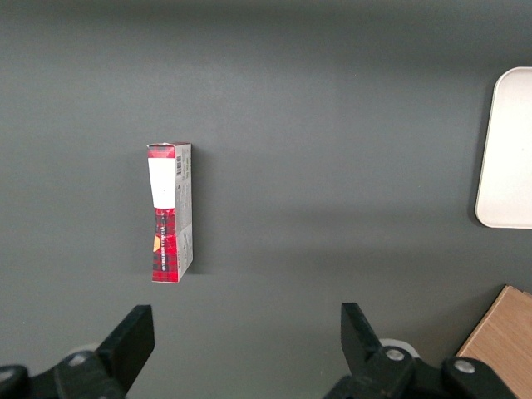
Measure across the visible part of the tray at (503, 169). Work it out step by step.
Real size ≈ 25.4 cm
Endpoints: (503, 73), (503, 228)
Apparent size = 228 − 73 = 155 px
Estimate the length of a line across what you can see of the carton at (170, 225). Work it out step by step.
Real size ≈ 20.6 cm
Endpoints: (168, 143), (172, 282)
Apparent size = √((172 − 168)² + (282 − 143)²) = 139 px
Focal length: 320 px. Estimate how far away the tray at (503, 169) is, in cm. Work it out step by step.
Depth = focal length × real size ÷ apparent size = 320 × 25.4 ÷ 155 = 52.4 cm
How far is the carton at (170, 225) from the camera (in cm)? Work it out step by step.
Depth = focal length × real size ÷ apparent size = 320 × 20.6 ÷ 139 = 47.4 cm
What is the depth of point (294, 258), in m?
0.56
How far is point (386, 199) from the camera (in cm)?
54.5
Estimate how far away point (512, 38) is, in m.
0.50
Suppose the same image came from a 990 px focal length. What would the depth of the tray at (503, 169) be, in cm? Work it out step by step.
Depth = focal length × real size ÷ apparent size = 990 × 25.4 ÷ 155 = 162.2 cm
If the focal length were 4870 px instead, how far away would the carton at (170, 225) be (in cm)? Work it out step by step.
Depth = focal length × real size ÷ apparent size = 4870 × 20.6 ÷ 139 = 721.7 cm
